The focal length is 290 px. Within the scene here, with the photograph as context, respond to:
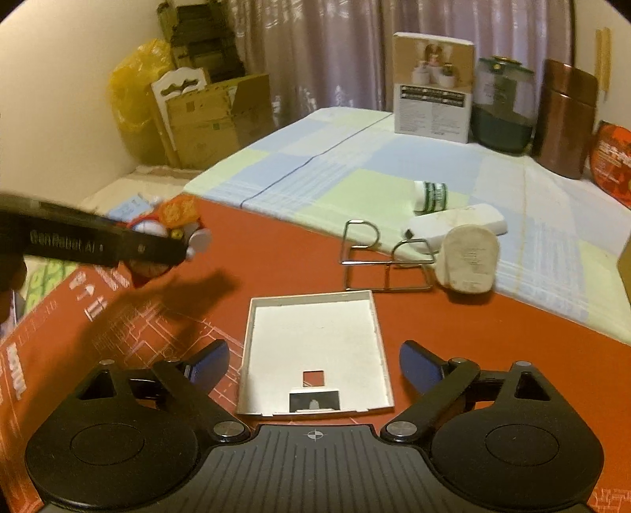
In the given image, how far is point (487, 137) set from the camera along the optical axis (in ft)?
1.313

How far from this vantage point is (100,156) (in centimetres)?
114.7

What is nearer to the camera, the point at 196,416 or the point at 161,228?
the point at 196,416

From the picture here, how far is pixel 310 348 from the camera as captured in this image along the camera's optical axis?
7.36 inches

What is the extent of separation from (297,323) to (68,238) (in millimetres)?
152

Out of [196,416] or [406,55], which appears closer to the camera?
[196,416]

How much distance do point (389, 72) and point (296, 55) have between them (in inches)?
21.30

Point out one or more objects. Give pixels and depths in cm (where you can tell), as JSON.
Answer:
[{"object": "bent wire stand", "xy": [386, 263]}, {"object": "white oblong case", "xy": [483, 215], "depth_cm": 25.0}, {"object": "small green-banded white bottle", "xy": [432, 195], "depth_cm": 26.6}, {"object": "shallow white square cardboard tray", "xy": [315, 342], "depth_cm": 19.0}, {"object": "cream plug-shaped block", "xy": [467, 259], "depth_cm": 19.1}]

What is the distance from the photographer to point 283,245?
0.880 ft

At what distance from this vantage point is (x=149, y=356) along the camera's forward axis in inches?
7.39

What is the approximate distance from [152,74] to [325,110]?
3.440 feet

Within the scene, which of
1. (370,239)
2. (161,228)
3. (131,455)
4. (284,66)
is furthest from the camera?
(284,66)

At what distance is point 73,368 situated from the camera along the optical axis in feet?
0.584

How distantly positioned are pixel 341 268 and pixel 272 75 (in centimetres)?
170.0

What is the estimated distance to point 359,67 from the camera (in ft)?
3.933

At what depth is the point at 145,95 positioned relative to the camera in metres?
1.040

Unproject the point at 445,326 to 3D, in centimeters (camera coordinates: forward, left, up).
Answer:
(18.9, -9.1, -3.6)

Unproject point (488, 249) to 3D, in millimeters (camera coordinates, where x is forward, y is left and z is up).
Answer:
(188, -126, 18)
